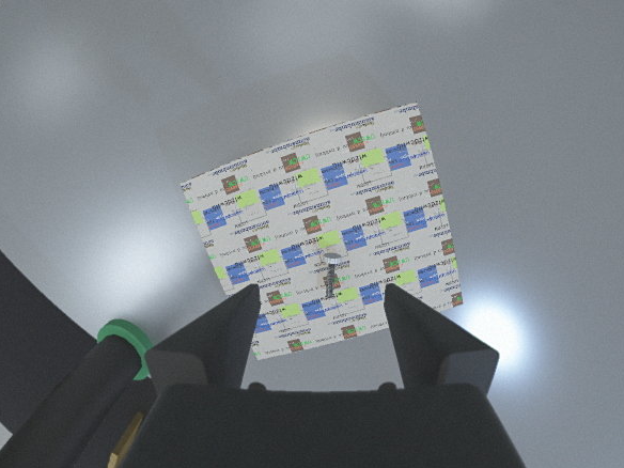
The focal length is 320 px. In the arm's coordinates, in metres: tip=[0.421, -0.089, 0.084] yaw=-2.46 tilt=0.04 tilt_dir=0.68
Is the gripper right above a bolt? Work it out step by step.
Bolt: at (330, 271)
Going straight down, the gripper lands at: (326, 245)
Error right in the image ≈ 0.004 m
Error up in the image ≈ -0.019 m
Image right, in the arm's axes = (cos(yaw), sin(yaw)) = (cos(-2.46), sin(-2.46)) = (-0.777, -0.630)
Image up, in the arm's axes = (-sin(yaw), cos(yaw)) = (0.630, -0.777)
Move = error right · image right + error up · image up = 0.004 · (-0.777, -0.630) + (-0.019) · (0.630, -0.777) = (-0.015, 0.012) m
Target = tip + move = (0.421, -0.089) + (-0.015, 0.012) = (0.406, -0.077) m
Length of the move = √((-0.015)² + 0.012²) = 0.019 m
Lined up (within 0.02 m)? 0.019 < 0.02, so yes
